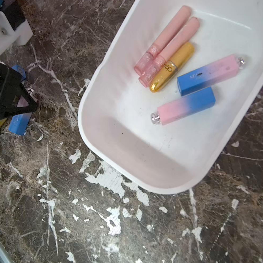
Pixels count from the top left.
(1) hmm, the storage box at (132, 151)... left of my hand or right?
A. left
B. right
Solution: B
(2) How far to go forward till I'm level with the storage box at (132, 151)?
A. 38 cm
B. 17 cm
Solution: B
